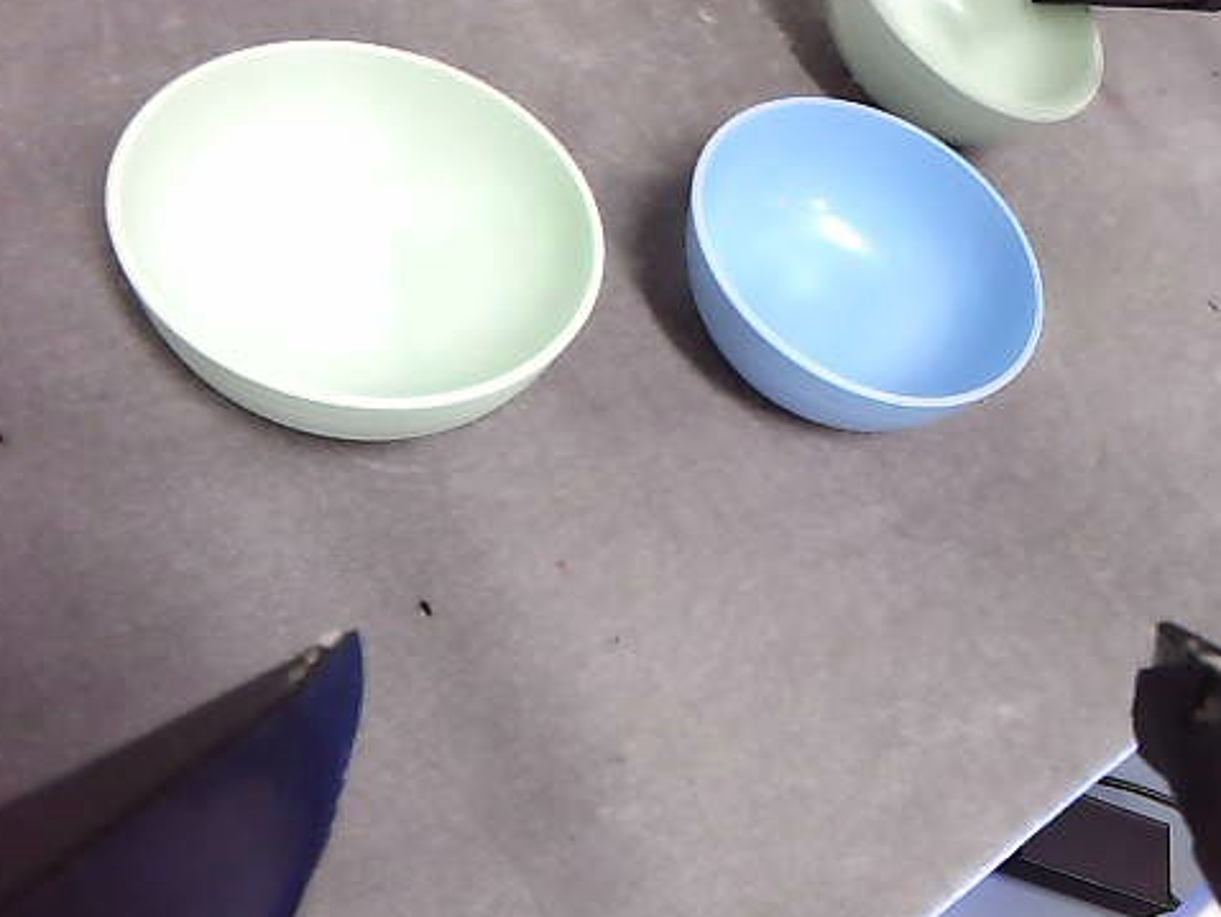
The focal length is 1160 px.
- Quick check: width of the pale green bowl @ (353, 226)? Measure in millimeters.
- I'd put it at 138 mm.
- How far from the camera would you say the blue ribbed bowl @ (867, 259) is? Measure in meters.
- I'd say 0.478 m.
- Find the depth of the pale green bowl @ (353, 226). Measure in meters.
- About 0.397 m.
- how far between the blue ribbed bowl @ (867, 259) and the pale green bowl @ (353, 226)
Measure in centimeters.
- I get 20.0 cm.
